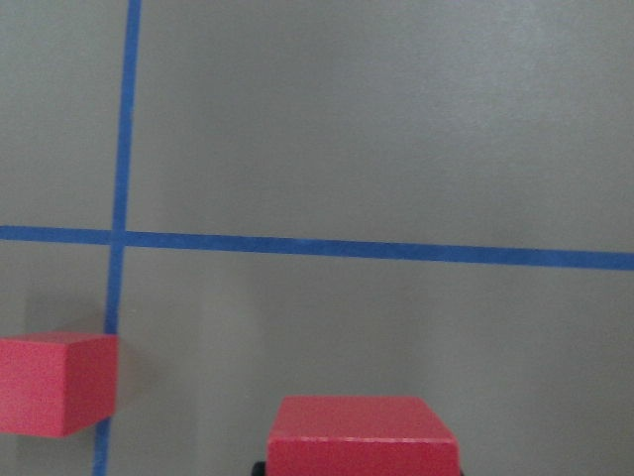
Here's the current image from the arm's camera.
the surface at (564, 78) depth estimate: 10.6 inches.
the surface at (488, 180) depth estimate: 10.6 inches.
the surface at (250, 349) depth estimate: 11.1 inches.
the surface at (631, 255) depth estimate: 10.0 inches.
the surface at (183, 358) depth estimate: 11.4 inches.
